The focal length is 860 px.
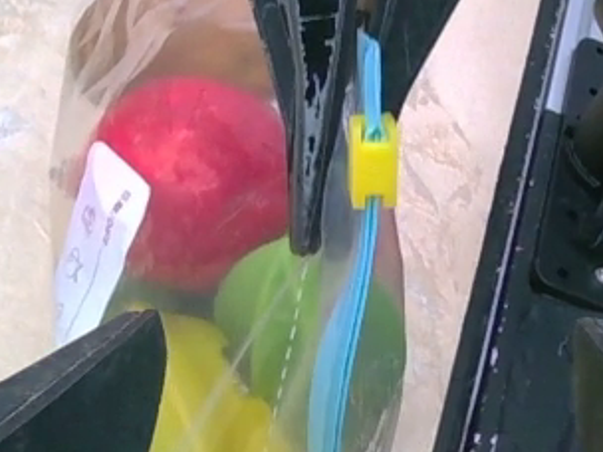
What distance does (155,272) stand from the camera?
257 mm

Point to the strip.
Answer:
(340,369)

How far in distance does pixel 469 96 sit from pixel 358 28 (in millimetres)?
363

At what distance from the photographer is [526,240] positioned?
44.5 centimetres

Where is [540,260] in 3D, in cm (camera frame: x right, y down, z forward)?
(12.5, 1.8, 43.4)

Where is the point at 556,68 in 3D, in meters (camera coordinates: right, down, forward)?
(0.162, -0.100, 0.525)

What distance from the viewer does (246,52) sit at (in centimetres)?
28.7

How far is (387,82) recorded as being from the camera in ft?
0.519

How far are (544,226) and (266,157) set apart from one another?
235 mm

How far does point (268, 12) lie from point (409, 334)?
252 mm

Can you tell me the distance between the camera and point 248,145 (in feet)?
0.855

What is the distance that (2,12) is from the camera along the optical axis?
1.544 feet

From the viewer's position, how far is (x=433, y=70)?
1.679ft

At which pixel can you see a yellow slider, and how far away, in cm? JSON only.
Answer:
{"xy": [373, 157], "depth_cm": 15.7}

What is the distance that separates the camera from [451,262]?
43.7 cm
